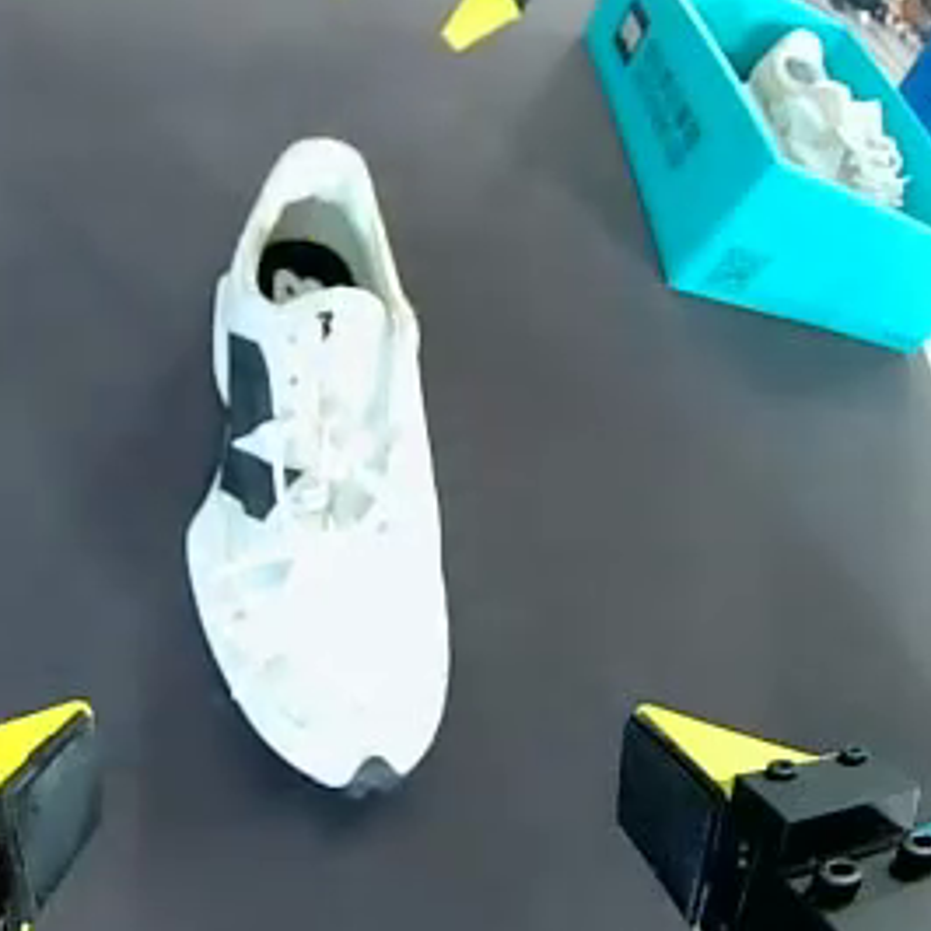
Q: I need the width of the shoe. Measure in cm. Leave out the unit.
A: 9.2
Q: Camera-to-shoe range? Measure in cm. Leave out the unit.
A: 29.1
